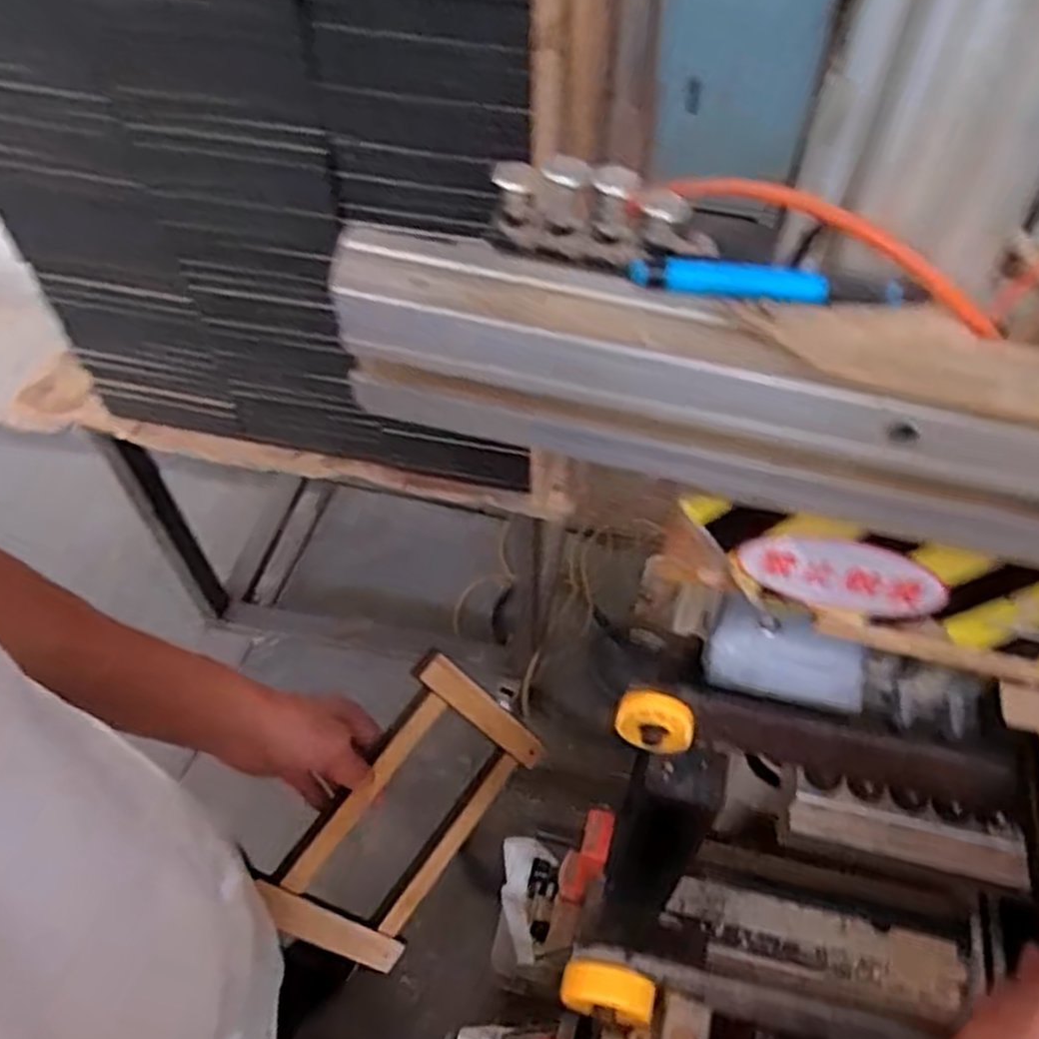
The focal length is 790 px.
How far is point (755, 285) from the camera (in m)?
0.327
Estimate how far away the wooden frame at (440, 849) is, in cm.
69.1
